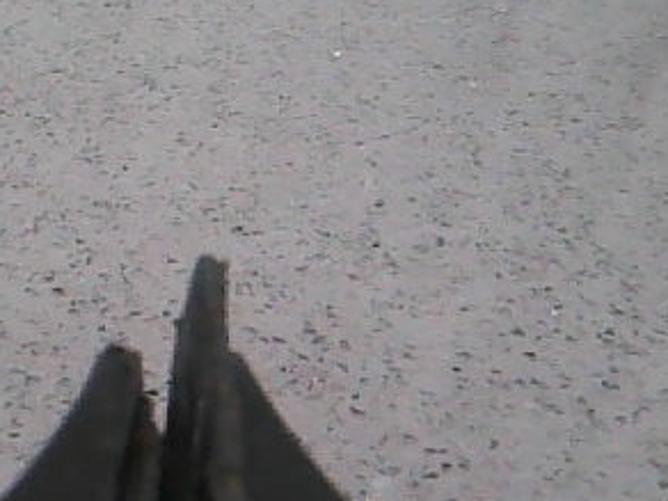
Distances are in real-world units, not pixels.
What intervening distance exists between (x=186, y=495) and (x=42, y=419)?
0.109 metres

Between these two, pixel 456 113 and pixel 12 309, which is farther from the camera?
pixel 456 113

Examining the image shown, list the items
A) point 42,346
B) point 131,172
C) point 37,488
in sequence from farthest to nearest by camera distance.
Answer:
point 131,172 > point 42,346 > point 37,488

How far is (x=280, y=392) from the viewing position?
0.223 m

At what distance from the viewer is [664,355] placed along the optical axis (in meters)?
0.257

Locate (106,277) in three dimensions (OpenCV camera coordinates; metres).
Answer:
(-0.050, 0.006, 0.244)

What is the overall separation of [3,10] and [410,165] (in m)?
0.150

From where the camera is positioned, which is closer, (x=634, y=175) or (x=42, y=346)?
(x=42, y=346)

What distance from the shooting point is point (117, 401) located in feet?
0.351

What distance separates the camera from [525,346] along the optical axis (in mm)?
250

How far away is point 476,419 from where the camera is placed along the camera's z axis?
0.227 m

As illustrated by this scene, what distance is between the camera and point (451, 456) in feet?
0.712

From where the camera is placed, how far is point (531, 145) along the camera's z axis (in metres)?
0.334

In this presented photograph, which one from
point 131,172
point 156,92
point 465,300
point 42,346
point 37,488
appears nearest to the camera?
point 37,488

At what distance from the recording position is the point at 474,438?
222 mm

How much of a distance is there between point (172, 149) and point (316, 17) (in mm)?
120

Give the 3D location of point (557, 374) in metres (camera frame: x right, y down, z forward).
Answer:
(0.045, 0.025, 0.244)

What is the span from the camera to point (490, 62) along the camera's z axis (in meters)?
0.383

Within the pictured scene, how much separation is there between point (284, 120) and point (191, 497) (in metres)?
0.231

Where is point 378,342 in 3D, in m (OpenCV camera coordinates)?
(0.009, 0.019, 0.242)

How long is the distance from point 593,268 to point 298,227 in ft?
0.233

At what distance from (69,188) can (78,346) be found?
0.062 metres

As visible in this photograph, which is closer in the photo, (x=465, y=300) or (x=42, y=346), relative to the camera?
(x=42, y=346)
